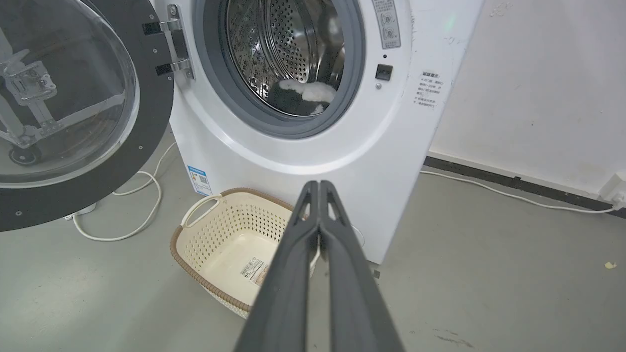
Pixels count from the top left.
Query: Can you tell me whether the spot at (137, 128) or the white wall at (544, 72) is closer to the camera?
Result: The spot at (137, 128).
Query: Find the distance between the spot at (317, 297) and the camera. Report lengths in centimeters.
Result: 54.6 cm.
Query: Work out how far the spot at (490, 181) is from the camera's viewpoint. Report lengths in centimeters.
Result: 91.0 cm.
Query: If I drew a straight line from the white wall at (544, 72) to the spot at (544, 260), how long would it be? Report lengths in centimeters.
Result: 54.1 cm.
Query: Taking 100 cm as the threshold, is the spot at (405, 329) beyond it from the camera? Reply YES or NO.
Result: NO.
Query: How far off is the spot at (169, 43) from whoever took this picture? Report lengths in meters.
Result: 0.470 m.
